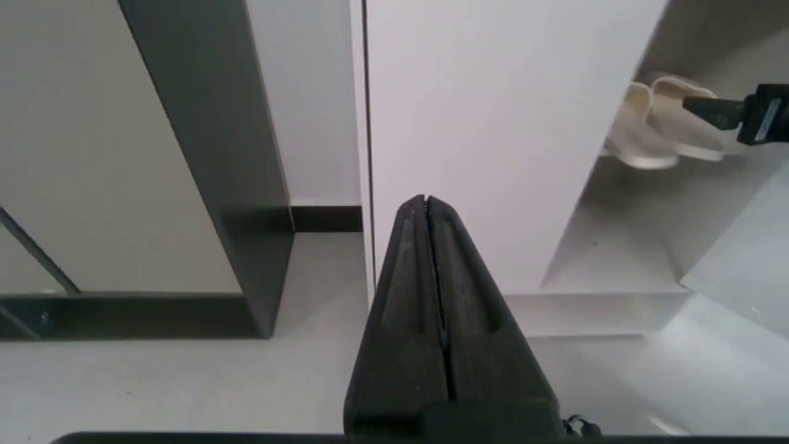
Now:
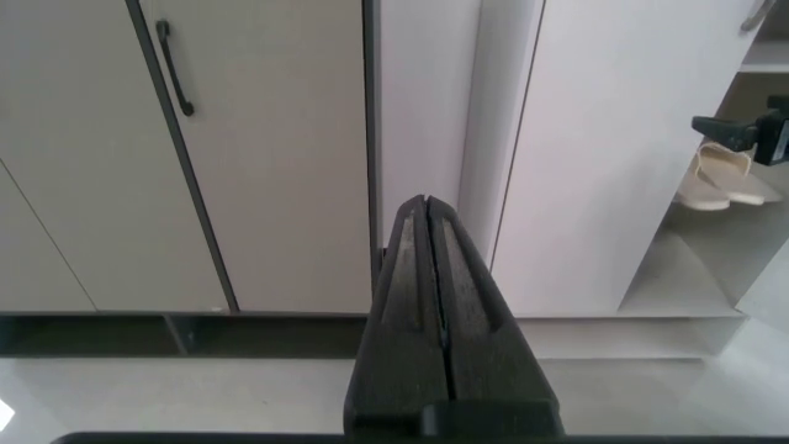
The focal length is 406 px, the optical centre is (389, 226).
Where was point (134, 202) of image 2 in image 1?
out of view
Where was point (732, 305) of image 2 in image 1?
[678, 279]
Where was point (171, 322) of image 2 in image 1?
[3, 307]
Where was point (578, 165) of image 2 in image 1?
[458, 110]
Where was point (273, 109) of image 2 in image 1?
out of view
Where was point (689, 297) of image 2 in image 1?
[629, 270]
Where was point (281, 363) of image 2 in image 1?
[156, 345]
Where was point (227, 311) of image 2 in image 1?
[63, 293]
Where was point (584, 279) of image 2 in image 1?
[493, 253]
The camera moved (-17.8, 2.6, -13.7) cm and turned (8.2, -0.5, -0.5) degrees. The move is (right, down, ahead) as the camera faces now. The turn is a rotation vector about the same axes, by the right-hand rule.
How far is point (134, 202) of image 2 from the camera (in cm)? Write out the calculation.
In image 1: out of view, so can't triangulate
Depth by eye ≈ 56.2 cm
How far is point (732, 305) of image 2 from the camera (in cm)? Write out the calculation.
In image 1: (678, 279)
Lens distortion: too large to triangulate
Depth by eye ≈ 70.4 cm
